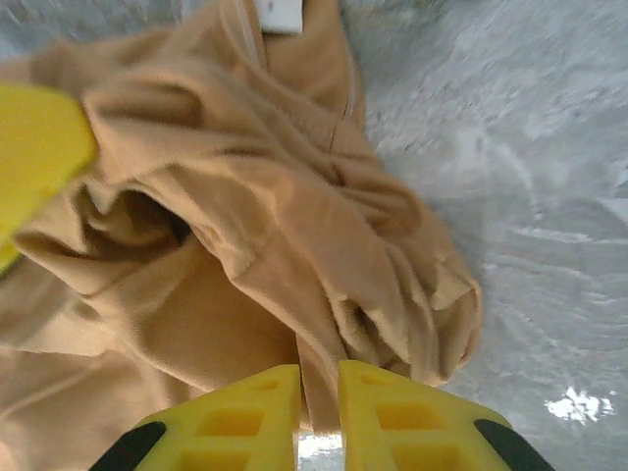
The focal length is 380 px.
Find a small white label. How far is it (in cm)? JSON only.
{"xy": [280, 15], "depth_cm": 15.5}
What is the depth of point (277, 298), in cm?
10.2
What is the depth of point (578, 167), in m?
0.135
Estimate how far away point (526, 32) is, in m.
0.139
